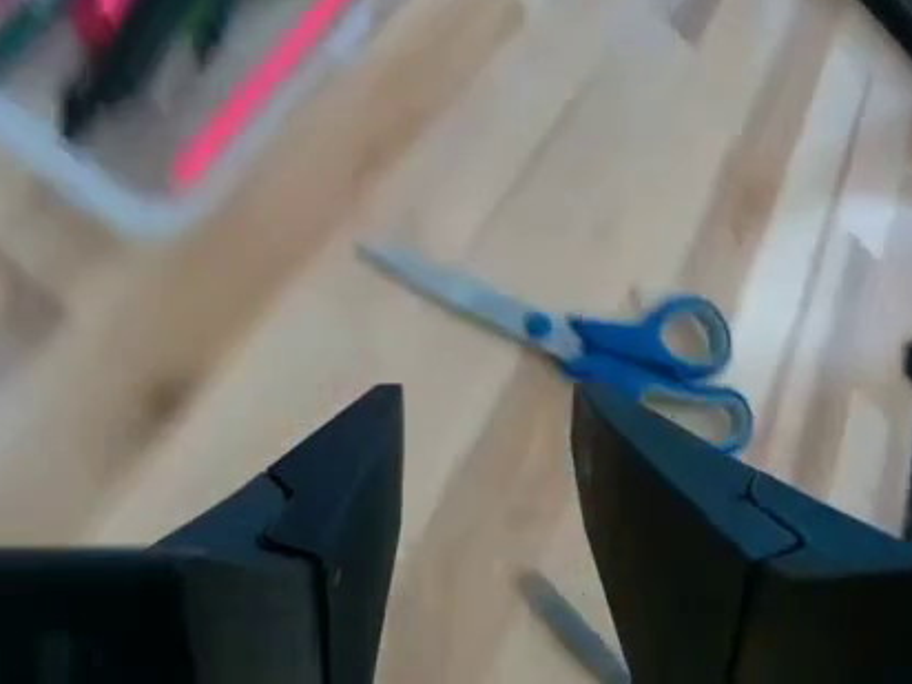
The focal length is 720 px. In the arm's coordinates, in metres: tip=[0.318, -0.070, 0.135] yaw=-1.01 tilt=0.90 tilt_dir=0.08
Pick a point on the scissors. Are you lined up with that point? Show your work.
Scissors: pixel (600, 342)
Spot straight below the gripper: (234, 515)
Offset right in the image ≈ 0.142 m
Offset up in the image ≈ 0.077 m
Image right, in the arm's axes = (cos(yaw), sin(yaw)) = (cos(-1.01), sin(-1.01)) = (0.532, -0.847)
Image up, in the arm's axes = (-sin(yaw), cos(yaw)) = (0.847, 0.532)
Move = offset right · image right + offset up · image up = 0.142 · (0.532, -0.847) + 0.077 · (0.847, 0.532) = (0.141, -0.079) m
New position = tip + move = (0.318, -0.070) + (0.141, -0.079) = (0.459, -0.149) m
Distance to move = √(0.141² + (-0.079)²) = 0.162 m
Lined up (within 0.02 m)? 0.162 ≥ 0.02, so no
